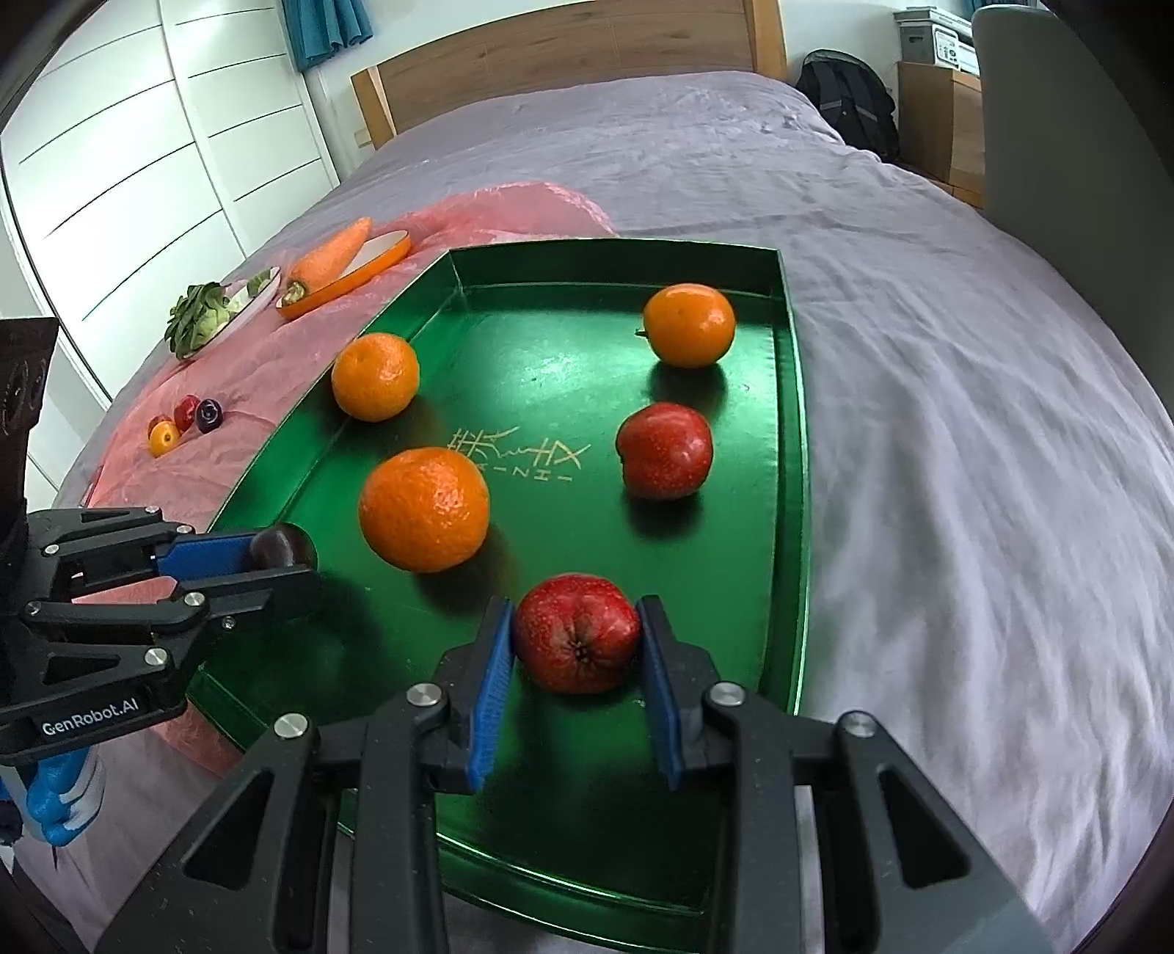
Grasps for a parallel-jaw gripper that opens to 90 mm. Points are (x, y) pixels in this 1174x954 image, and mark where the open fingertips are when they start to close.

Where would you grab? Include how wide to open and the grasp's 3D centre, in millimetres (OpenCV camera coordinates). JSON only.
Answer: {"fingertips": [[596, 454], [734, 476]], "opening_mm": 51, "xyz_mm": [32, -10, 158]}

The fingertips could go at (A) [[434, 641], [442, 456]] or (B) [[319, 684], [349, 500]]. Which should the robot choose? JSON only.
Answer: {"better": "A", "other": "misses"}

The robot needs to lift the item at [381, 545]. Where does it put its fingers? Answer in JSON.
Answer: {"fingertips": [[347, 539], [547, 540]]}

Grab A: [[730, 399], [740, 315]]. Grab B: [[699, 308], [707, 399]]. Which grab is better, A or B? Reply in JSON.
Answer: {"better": "B", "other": "slips"}

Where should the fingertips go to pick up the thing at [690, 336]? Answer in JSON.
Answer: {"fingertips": [[621, 340], [756, 360]]}

